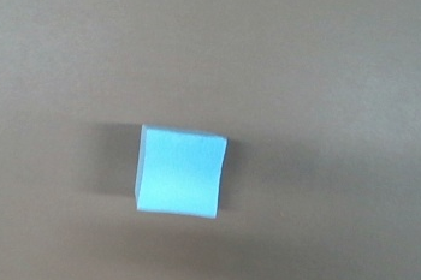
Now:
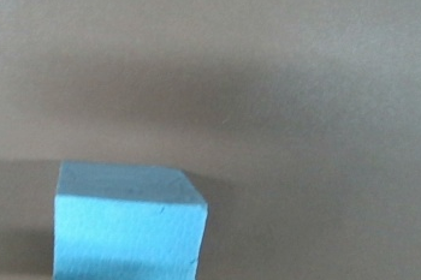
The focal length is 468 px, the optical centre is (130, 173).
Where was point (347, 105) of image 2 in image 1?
[314, 97]
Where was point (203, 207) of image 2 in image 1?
[224, 140]
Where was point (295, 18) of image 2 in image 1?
[281, 45]
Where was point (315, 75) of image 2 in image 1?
[294, 79]
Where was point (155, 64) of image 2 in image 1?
[199, 70]
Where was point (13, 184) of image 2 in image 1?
[113, 138]
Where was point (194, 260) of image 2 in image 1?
[219, 170]
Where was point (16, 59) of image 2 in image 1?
[120, 65]
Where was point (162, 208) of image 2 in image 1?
[202, 139]
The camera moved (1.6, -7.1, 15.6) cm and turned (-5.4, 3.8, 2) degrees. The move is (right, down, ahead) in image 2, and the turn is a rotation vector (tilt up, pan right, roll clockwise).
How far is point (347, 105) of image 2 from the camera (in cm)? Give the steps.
Same point in image 1: (314, 97)
Lens distortion: small
Corrected for the turn = (314, 97) rotated by (5.4, -3.8, -2) degrees = (279, 47)
Disparity in x = 279 - 347 = -68 px
Pixels from centre = 279 - 130 = 149 px
Depth = (focal length × move right - pixels from centre × move ahead) / disparity = (468 × 1.6 - 149 × 15.6) / (-68) = (748.8 - 2324.4) / (-68) = -1575.6 / (-68) = 23.2 cm
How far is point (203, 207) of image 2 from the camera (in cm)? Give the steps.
Same point in image 1: (224, 140)
Lens distortion: small
Corrected for the turn = (224, 140) rotated by (5.4, -3.8, -2) degrees = (191, 93)
Disparity in y = 93 - 207 = -114 px
Pixels from centre = 93 - 173 = -80 px
Depth = (focal length × move down - pixels from centre × move ahead) / disparity = (468 × (-7.1) - (-80) × 15.6) / (-114) = (-3322.8 - (-1248)) / (-114) = -2074.8 / (-114) = 18.2 cm
